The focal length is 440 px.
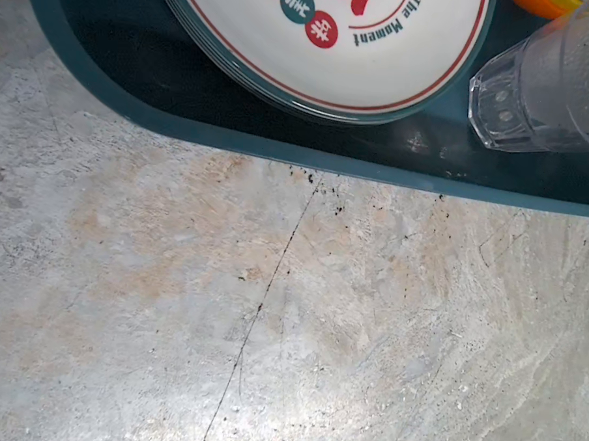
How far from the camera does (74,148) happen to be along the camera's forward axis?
0.781ft

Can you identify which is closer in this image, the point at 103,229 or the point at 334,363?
the point at 103,229

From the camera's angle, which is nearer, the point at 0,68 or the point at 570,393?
the point at 0,68

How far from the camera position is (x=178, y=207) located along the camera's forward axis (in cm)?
25.3

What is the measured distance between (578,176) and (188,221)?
27.9cm

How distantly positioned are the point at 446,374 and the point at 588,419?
191 mm

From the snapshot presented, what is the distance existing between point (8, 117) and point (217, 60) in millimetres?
93

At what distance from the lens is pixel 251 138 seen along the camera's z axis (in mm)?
187

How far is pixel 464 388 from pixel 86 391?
0.803 ft

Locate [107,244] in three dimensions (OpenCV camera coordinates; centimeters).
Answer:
(-8.7, 1.1, 24.4)

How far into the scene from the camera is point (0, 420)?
236 millimetres

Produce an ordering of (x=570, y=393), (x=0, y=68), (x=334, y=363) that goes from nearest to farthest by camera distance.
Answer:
(x=0, y=68)
(x=334, y=363)
(x=570, y=393)

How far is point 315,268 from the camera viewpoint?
0.277m

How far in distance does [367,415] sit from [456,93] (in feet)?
0.723

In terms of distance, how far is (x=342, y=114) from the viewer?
226 millimetres

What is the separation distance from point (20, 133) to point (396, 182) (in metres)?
0.170

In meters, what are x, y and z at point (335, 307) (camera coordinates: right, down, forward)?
(0.028, 0.053, 0.283)

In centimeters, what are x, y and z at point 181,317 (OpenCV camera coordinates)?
(-5.6, 4.9, 25.6)

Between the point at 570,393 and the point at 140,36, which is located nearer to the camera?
the point at 140,36

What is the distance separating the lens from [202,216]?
0.257 metres

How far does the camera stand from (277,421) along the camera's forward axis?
0.901 ft

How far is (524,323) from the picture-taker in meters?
0.336

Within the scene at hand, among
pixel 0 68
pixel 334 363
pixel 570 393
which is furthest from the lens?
pixel 570 393
